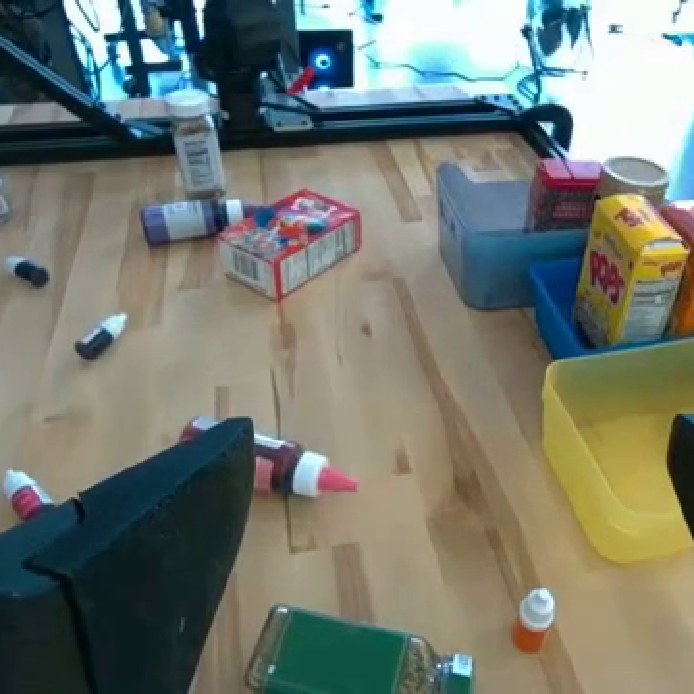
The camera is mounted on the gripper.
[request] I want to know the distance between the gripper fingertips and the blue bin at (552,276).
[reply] Close to 43.5 centimeters.
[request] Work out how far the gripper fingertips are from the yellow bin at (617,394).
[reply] It's 37.1 centimeters.
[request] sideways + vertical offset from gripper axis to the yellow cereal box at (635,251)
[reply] Move 13.8 centimeters right and 3.6 centimeters down.
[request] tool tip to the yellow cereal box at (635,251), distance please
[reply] The gap is 35.8 centimeters.
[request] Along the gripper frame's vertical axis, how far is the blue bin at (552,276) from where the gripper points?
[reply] It's 7.7 centimeters down.
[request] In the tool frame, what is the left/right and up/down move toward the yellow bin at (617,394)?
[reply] Move 13.5 centimeters right and 13.9 centimeters down.
